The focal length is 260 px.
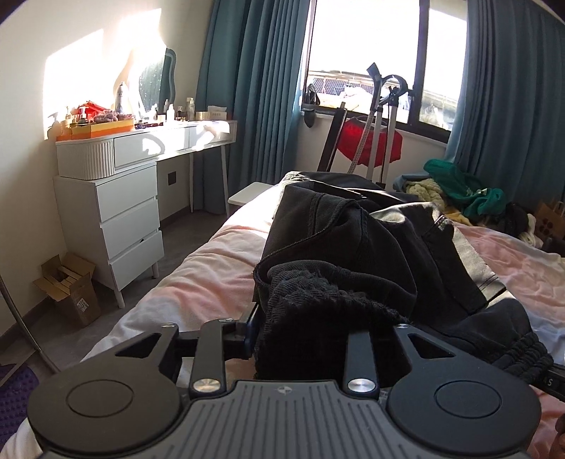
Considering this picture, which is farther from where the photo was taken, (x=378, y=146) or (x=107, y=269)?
(x=378, y=146)

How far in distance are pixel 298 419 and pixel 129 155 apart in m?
1.10

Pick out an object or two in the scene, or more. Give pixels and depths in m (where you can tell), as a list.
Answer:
- cardboard box (71, 286): 0.789 m
- white dresser (120, 212): 0.907 m
- red garment (371, 141)

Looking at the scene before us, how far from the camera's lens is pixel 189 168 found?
1883 millimetres

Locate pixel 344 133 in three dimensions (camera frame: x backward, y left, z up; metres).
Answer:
(-1.275, -0.311, 0.593)

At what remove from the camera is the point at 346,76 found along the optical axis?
1.63 metres

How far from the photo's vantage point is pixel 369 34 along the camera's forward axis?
4.593 feet

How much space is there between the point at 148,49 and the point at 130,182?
89.3cm

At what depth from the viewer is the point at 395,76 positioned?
0.89 meters

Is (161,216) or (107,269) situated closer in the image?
(107,269)

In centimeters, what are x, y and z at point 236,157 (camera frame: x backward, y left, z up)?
(-183.2, 35.5, 64.8)

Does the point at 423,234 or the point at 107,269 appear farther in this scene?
the point at 107,269

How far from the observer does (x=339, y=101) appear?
173.9 cm

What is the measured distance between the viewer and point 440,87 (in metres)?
1.39

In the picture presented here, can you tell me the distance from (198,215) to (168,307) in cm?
180.0

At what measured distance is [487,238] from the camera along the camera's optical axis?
0.59 meters

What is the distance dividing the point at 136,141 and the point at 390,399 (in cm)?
114.2

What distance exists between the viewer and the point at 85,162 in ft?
2.37
